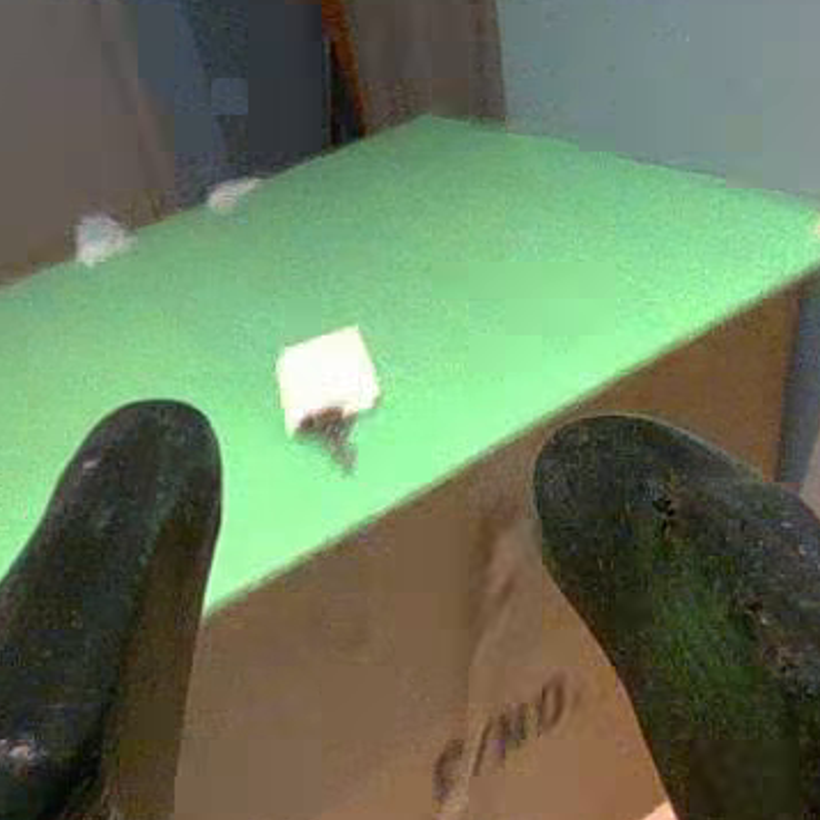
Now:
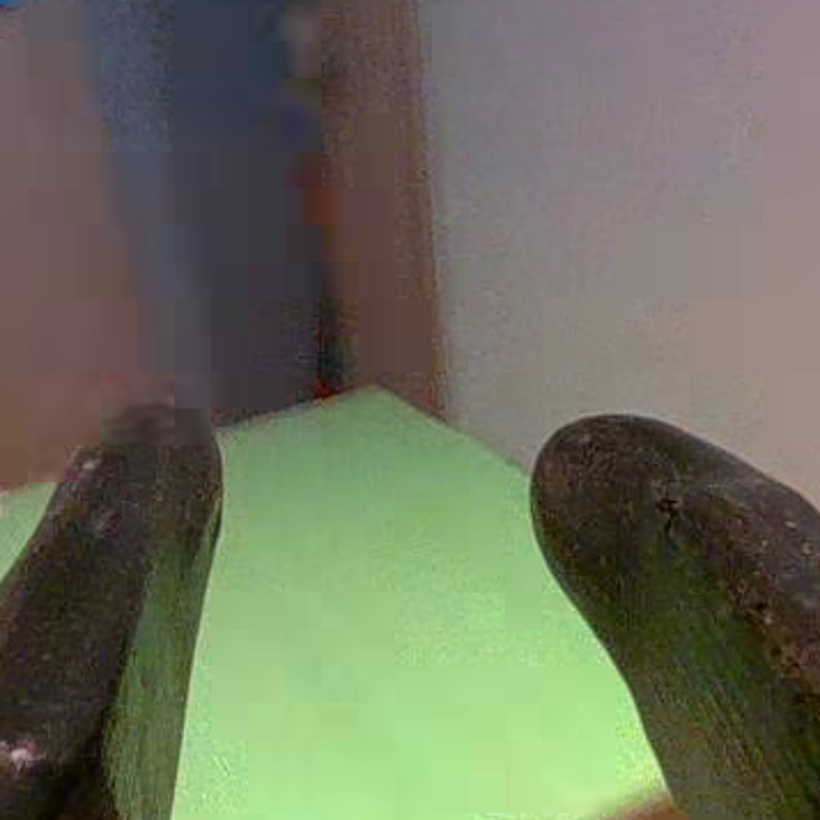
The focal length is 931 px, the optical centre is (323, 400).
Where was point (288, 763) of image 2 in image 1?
[463, 339]
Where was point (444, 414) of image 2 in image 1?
[505, 115]
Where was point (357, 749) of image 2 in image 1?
[517, 322]
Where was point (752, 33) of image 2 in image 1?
out of view
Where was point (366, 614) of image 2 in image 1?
[490, 245]
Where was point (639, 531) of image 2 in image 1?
on the gripper
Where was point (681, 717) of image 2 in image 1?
on the gripper
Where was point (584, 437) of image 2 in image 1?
on the gripper
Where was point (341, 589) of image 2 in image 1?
[461, 234]
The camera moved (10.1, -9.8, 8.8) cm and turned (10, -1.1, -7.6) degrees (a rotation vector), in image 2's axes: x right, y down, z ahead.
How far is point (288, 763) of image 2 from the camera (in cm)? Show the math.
In image 1: (463, 339)
Lens distortion: small
Without the rotation = (463, 339) rotated by (-10, 1.1, 7.6) degrees = (478, 522)
Parallax in y = 522 - 763 = -241 px
Pixels from centre = 522 - 400 = 122 px
Depth = (focal length * move down - pixels from centre * move ahead) / parallax = (931 * (-9.8) - 122 * 8.8) / (-241) = (-9123.8 - 1073.6) / (-241) = -10197.4 / (-241) = 42.3 cm
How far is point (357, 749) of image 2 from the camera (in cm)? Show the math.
In image 1: (517, 322)
Lens distortion: small
Without the rotation = (517, 322) rotated by (-10, 1.1, 7.6) degrees = (534, 512)
Parallax in y = 512 - 749 = -237 px
Pixels from centre = 512 - 400 = 112 px
Depth = (focal length * move down - pixels from centre * move ahead) / parallax = (931 * (-9.8) - 112 * 8.8) / (-237) = (-9123.8 - 985.6) / (-237) = -10109.4 / (-237) = 42.7 cm
